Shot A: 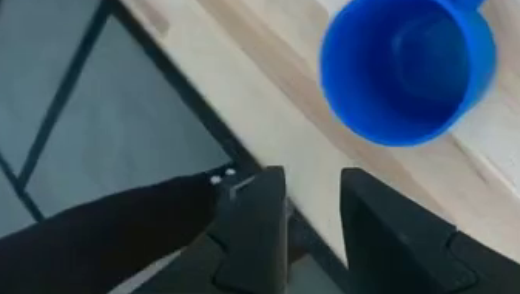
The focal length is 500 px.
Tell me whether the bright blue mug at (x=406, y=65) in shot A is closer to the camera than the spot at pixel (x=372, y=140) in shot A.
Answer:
Nope
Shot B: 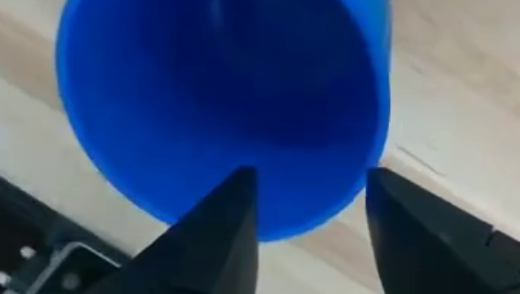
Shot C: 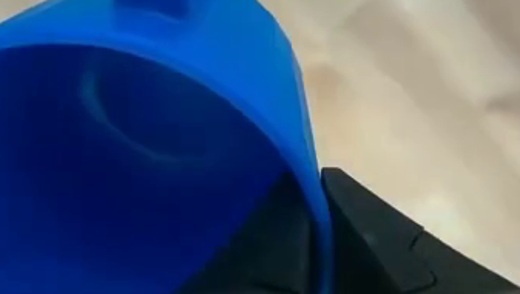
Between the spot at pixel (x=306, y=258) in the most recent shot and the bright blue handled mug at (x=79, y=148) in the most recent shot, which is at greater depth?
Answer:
The bright blue handled mug at (x=79, y=148) in the most recent shot
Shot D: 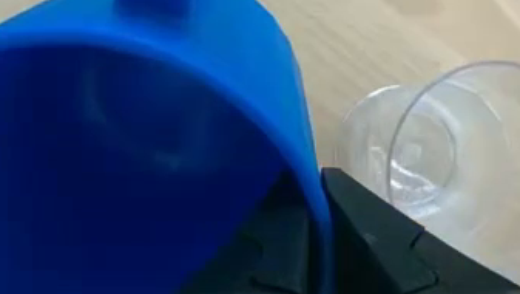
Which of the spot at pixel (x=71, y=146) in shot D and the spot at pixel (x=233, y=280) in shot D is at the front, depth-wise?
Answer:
The spot at pixel (x=233, y=280) in shot D
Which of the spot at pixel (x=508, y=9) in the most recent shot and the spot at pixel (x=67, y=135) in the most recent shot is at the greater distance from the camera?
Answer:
The spot at pixel (x=508, y=9) in the most recent shot
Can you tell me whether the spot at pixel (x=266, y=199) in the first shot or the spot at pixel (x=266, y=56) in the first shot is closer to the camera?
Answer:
The spot at pixel (x=266, y=199) in the first shot
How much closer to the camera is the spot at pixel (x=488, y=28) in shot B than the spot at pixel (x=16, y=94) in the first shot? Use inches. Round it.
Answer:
75 in
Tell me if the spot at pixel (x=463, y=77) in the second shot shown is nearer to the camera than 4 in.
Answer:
Nope
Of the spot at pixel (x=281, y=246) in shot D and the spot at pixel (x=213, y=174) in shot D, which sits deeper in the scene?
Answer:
The spot at pixel (x=213, y=174) in shot D
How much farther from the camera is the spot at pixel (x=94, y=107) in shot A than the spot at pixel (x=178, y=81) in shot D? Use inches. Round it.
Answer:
65 in
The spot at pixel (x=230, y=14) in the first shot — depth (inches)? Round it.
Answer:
17 in
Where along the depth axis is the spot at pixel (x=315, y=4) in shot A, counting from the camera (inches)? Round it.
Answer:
15 in
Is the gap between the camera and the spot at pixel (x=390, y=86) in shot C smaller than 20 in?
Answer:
Yep
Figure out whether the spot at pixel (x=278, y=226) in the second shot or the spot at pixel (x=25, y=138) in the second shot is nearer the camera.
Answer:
The spot at pixel (x=278, y=226) in the second shot
